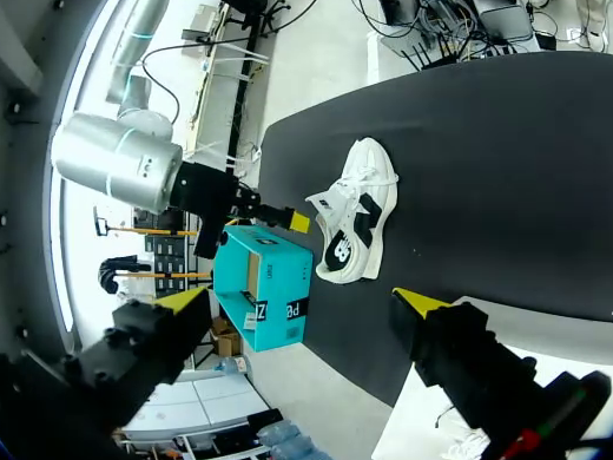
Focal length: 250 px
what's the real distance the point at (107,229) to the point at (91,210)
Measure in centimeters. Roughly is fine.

~86 centimeters

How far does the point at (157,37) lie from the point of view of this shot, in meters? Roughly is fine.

~2.23 meters

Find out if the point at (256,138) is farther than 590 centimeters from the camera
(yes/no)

No

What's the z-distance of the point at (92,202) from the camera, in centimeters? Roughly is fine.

~225 centimeters

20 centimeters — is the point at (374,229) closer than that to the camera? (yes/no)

No

